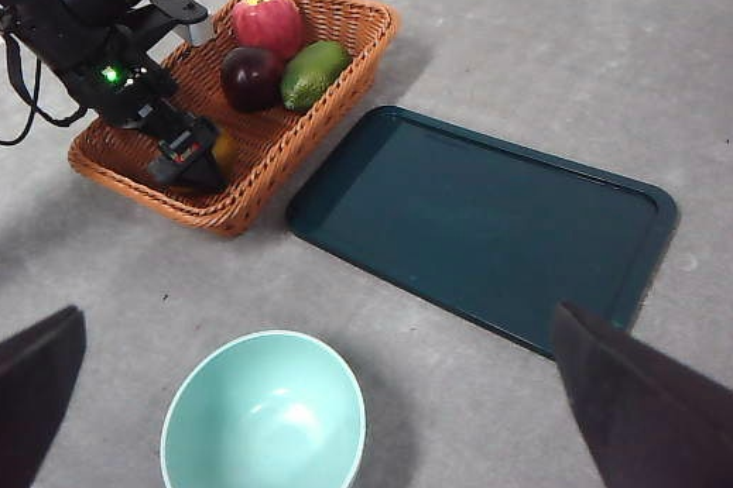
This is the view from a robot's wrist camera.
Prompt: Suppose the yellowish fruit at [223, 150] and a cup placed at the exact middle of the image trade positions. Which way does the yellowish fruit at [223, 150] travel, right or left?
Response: Right.

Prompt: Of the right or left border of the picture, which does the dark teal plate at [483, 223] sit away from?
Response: Left.

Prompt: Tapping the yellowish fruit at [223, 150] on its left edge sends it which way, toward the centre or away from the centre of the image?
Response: Toward the centre.

